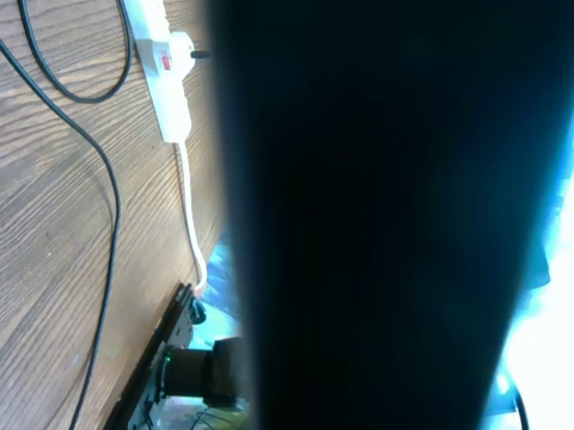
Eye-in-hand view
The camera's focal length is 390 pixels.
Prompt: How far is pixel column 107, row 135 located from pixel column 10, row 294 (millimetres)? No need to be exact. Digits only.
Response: 197

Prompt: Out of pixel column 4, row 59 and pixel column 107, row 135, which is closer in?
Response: pixel column 4, row 59

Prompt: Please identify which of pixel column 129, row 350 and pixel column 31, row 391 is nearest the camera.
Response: pixel column 31, row 391

